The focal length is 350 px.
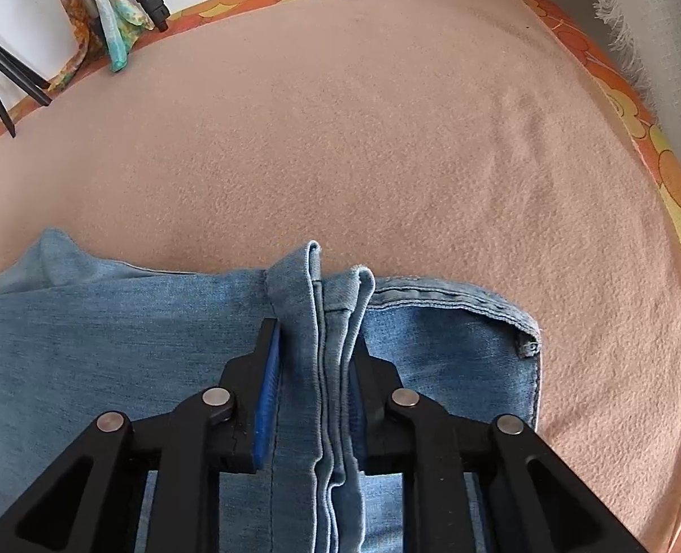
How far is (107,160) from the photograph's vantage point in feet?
0.729

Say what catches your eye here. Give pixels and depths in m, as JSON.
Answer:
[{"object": "blanket", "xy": [363, 140], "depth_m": 0.193}]

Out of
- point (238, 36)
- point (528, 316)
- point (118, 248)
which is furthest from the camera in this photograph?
point (238, 36)

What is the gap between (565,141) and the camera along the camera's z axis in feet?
0.579

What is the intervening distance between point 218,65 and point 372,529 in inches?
13.14

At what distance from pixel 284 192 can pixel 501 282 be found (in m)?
0.125

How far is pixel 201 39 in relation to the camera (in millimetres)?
264

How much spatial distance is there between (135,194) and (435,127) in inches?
7.98

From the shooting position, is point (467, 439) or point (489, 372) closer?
point (467, 439)

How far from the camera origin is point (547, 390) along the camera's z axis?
0.137m

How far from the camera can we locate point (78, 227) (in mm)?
202

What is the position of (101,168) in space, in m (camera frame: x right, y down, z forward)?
(-0.190, -0.083, 0.219)

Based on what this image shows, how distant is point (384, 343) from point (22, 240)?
31.5 cm

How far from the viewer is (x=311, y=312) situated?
0.370 ft

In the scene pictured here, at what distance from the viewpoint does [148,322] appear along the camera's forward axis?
0.147 metres

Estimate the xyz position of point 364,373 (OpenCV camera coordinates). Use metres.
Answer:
(0.007, 0.027, 0.093)

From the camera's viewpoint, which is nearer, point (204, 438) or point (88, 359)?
point (204, 438)

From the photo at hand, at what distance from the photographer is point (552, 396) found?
0.135m
